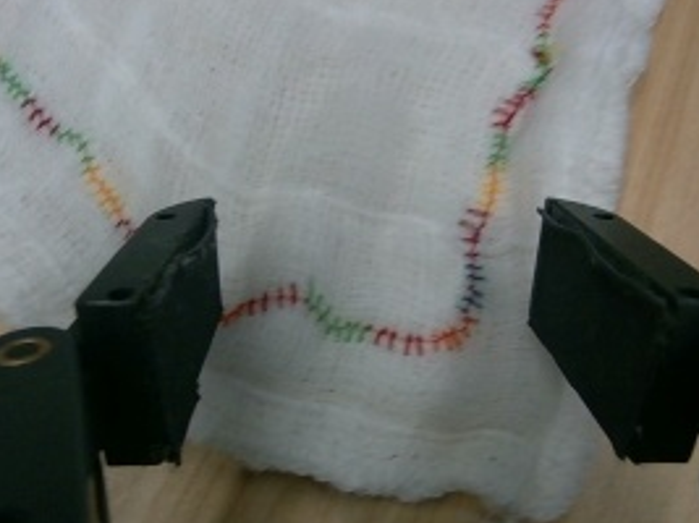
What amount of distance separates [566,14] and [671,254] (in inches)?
3.40

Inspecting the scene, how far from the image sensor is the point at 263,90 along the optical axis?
128 mm

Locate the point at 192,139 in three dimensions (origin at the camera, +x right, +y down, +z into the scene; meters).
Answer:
(-0.034, -0.026, 0.122)

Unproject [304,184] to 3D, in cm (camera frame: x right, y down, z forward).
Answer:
(-0.9, -1.6, 12.0)

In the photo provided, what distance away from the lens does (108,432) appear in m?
0.072

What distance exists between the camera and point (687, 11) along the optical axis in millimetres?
144

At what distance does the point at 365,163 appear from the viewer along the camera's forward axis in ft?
0.403

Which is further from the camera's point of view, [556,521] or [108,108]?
[108,108]

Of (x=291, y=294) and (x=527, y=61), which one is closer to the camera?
(x=291, y=294)

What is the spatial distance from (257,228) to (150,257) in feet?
0.131

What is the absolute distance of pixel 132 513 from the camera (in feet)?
0.320

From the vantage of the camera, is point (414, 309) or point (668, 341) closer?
point (668, 341)

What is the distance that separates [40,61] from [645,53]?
14.2 cm

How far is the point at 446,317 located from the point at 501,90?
5.7 centimetres

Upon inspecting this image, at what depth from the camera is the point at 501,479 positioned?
103 millimetres

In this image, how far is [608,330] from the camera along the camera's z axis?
0.081 meters

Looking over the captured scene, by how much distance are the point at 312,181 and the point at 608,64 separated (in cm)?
7.8

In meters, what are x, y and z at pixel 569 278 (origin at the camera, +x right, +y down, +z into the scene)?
(0.035, 0.003, 0.090)

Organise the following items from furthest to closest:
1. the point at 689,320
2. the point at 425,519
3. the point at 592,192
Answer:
the point at 592,192 → the point at 425,519 → the point at 689,320

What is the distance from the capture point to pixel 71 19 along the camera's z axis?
13.1 centimetres

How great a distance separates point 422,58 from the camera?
13.3 centimetres

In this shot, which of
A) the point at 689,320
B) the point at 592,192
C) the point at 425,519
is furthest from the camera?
the point at 592,192

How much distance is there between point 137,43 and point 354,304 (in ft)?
0.261
